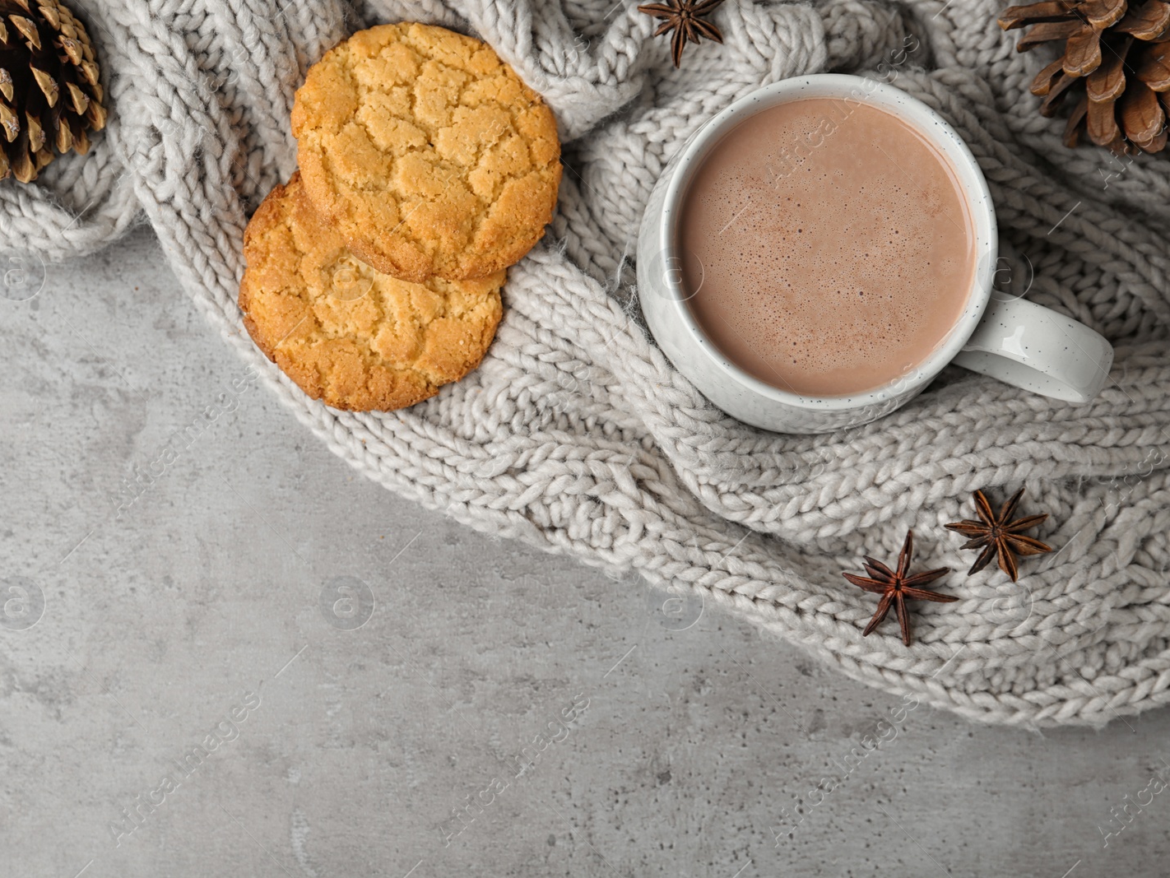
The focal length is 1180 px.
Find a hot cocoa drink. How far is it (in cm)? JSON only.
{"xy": [824, 246], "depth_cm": 30.1}
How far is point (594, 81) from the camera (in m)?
0.328
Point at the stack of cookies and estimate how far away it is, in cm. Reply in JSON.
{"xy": [399, 216], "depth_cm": 32.8}
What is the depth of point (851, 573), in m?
0.344
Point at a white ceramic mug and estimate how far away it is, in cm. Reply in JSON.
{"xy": [969, 342], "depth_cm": 29.3}
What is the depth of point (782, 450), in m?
0.340
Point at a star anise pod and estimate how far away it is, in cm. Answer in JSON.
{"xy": [898, 588], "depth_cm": 33.7}
